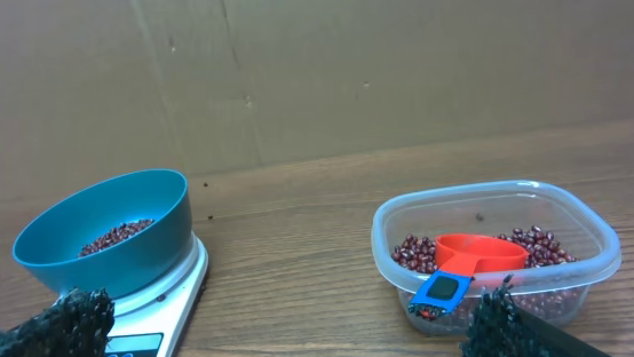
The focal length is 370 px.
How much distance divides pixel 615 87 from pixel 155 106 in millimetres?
702

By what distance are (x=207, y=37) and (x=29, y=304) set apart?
16.80 inches

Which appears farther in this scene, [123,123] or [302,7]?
[123,123]

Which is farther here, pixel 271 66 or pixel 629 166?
pixel 271 66

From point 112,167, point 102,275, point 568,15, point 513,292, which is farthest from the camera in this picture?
point 112,167

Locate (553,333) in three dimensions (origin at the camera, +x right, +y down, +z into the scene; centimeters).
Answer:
(4.5, 3.0, 7.4)

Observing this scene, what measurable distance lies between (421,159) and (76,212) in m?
0.464

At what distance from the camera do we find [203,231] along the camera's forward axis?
0.488 metres

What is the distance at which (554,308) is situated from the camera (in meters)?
0.261

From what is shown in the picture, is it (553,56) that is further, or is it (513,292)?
(553,56)

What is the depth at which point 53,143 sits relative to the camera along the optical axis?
0.656 metres

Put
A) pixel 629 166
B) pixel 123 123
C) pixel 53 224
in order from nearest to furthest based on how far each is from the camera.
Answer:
pixel 53 224 → pixel 629 166 → pixel 123 123

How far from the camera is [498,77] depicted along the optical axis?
21.92 inches

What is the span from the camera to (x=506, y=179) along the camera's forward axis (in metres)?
0.476

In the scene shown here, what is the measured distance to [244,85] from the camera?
587mm

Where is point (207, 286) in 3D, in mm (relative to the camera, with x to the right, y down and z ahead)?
(-117, 115, 389)

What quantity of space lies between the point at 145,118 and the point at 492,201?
1.795 feet

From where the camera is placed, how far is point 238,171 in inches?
25.58

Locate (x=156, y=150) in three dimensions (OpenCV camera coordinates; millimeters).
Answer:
(-289, -50, 649)

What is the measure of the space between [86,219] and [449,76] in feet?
1.721

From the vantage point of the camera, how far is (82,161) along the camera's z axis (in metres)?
0.670

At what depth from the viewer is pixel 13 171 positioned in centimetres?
69.0

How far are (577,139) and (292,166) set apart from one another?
1.359 feet
